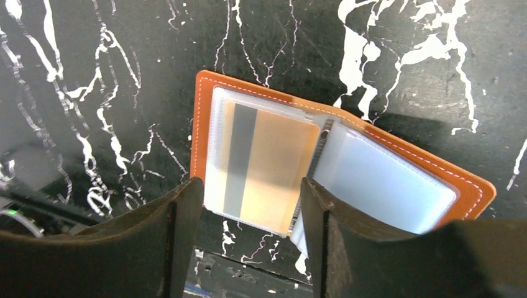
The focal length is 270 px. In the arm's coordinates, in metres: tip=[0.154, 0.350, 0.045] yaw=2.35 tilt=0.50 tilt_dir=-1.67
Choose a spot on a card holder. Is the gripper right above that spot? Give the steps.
Card holder: pixel (202, 124)
Going straight down, the gripper lands at: (260, 166)
Offset right in the image: about -0.040 m
Offset up in the image: about 0.021 m
Image right, in the arm's axes = (cos(yaw), sin(yaw)) = (cos(2.35), sin(2.35)) = (-0.703, 0.711)
Image up, in the arm's axes = (-sin(yaw), cos(yaw)) = (-0.711, -0.703)
Move = offset right * image right + offset up * image up = -0.040 * (-0.703, 0.711) + 0.021 * (-0.711, -0.703) = (0.013, -0.043) m
New position = tip + move = (0.154, 0.350) + (0.013, -0.043) = (0.167, 0.307) m
Length of the move = sqrt(0.013^2 + (-0.043)^2) = 0.045 m
Lined up (within 0.02 m)? 0.045 >= 0.02, so no
